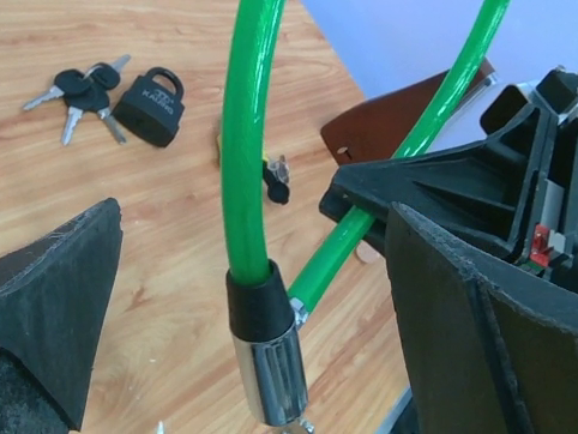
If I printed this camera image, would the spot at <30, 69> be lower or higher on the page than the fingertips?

higher

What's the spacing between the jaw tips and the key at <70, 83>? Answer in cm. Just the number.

32.6

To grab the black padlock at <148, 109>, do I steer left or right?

left

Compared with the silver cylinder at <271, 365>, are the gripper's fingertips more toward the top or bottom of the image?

top

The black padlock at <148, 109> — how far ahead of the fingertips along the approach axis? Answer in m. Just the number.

0.229

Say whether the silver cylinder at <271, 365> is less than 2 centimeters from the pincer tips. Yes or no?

no

